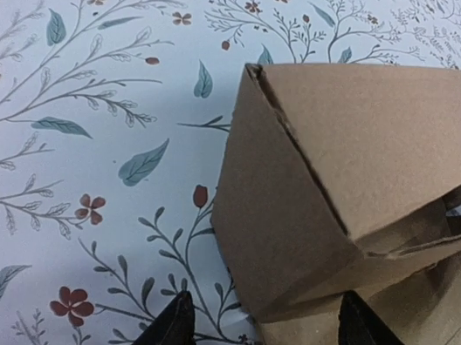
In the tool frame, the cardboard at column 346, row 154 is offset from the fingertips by 0.019 m right, 0.057 m up and 0.002 m forward.
